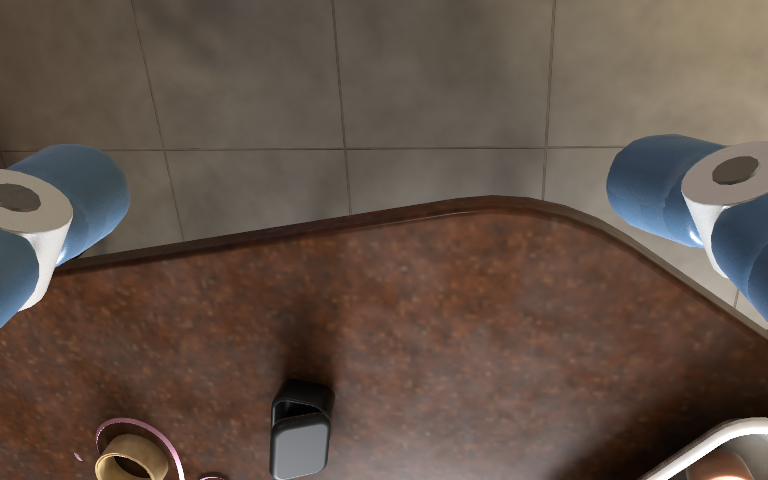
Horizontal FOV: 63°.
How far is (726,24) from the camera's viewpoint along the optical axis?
3.158 ft

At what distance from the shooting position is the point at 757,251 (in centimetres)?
8.3

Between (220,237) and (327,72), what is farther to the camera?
(327,72)

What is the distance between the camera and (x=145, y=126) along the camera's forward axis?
1.193 meters

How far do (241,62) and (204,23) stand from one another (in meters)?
0.089

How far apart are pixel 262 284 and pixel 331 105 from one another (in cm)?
79.9

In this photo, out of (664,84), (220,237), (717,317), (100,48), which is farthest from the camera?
(100,48)

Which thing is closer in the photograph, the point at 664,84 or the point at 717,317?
the point at 717,317

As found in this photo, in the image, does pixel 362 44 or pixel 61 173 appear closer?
pixel 61 173

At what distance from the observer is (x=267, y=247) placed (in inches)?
13.90

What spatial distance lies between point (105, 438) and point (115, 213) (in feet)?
1.281

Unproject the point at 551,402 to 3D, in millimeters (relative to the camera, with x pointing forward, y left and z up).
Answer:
(369, -99, -96)

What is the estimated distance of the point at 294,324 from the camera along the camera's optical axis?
1.226ft

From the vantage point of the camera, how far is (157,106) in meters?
1.171

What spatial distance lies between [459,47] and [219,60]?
1.400ft

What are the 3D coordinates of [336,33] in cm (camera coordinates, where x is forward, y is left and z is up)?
(106.1, 8.1, 35.2)

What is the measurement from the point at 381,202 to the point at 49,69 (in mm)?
673

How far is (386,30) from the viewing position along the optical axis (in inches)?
41.17

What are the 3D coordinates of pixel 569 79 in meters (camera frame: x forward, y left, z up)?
(1.034, -0.308, 0.266)

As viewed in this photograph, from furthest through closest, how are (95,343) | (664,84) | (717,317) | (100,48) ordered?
(100,48) > (664,84) > (95,343) > (717,317)

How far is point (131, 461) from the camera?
45.0cm

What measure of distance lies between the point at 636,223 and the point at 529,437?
0.298m

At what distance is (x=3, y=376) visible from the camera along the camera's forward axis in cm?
43.2
